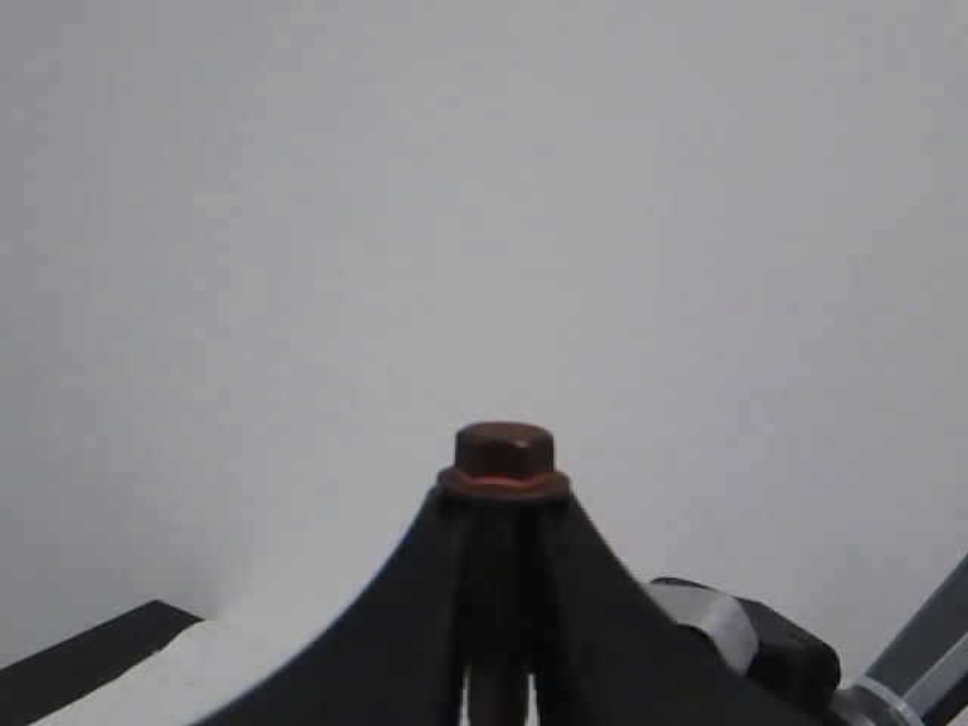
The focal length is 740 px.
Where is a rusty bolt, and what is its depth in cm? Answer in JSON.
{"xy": [495, 449], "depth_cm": 10.8}
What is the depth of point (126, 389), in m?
0.818
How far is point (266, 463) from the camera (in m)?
0.787
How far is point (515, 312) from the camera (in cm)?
69.9
